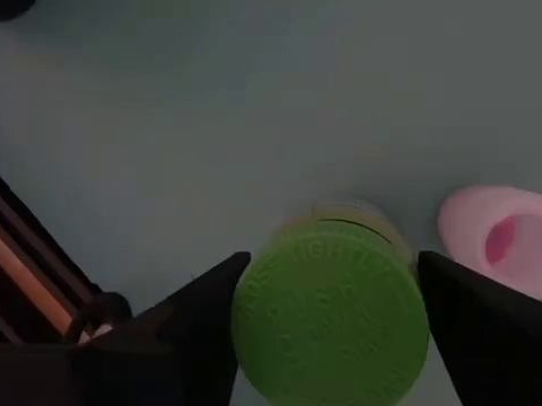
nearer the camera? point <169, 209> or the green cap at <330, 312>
The green cap at <330, 312>
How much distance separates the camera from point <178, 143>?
18.0 centimeters
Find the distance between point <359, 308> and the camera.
7.5 centimeters
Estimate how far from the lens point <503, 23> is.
13.3 centimeters
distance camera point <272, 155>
16.5 centimeters
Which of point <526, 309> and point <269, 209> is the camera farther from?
Point <269, 209>
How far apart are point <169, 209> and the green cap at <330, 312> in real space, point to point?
12.5 centimeters
